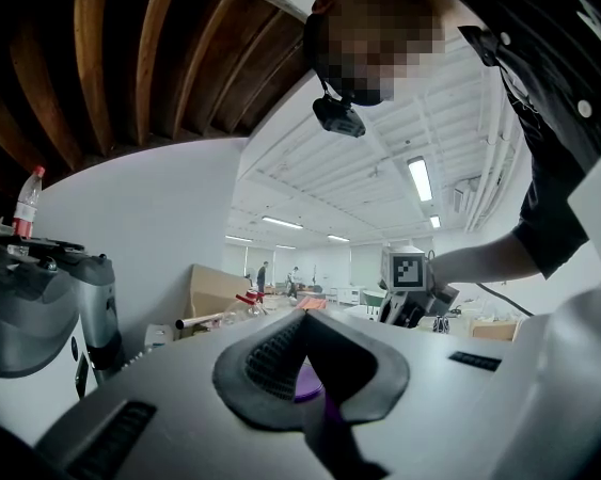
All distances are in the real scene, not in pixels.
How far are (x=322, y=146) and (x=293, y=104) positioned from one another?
2.680ft

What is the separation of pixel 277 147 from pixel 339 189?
1549 millimetres

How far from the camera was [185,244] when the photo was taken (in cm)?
111.8

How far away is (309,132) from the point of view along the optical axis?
4.993 ft

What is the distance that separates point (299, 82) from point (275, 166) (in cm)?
132.7

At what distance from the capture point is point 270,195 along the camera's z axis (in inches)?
115.40

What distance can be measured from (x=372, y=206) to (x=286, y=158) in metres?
2.175

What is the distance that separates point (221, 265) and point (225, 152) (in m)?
1.085

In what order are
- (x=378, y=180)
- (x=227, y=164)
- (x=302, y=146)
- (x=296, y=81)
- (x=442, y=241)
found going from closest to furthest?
(x=296, y=81) < (x=227, y=164) < (x=302, y=146) < (x=378, y=180) < (x=442, y=241)

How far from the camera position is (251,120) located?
1296 millimetres

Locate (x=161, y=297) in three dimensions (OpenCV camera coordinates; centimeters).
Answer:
(-102.3, 43.8, 94.9)

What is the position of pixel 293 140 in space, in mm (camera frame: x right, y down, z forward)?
(-88, -1141, 1643)

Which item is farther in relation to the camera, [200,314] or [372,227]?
[372,227]

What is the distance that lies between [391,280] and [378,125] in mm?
1769

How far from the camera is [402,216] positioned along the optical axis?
11.517 ft

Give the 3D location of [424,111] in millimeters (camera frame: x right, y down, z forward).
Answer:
(1164, -1189, 1009)

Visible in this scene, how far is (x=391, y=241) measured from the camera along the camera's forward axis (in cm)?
498.1

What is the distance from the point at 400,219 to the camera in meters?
3.757

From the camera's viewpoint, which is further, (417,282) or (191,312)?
(191,312)

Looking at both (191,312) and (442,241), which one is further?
(442,241)

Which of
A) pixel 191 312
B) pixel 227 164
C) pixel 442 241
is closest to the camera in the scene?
pixel 191 312

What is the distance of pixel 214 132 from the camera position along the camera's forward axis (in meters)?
1.186

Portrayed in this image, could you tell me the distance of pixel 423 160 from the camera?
127.5cm
